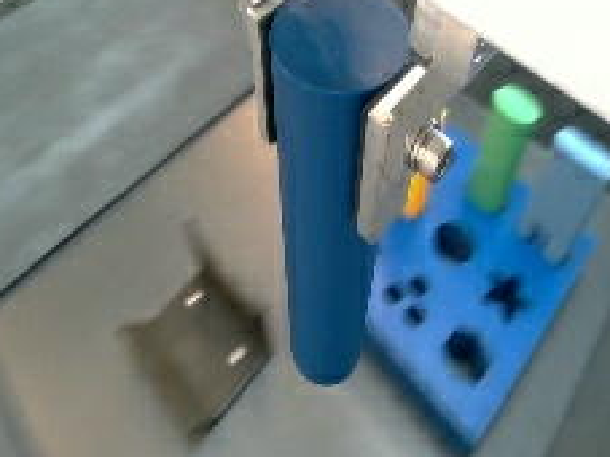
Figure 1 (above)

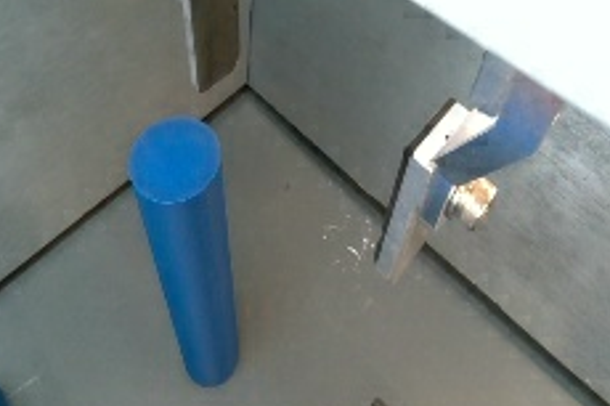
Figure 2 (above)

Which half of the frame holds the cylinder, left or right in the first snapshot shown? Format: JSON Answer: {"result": "right"}
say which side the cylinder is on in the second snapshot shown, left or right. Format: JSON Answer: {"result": "left"}
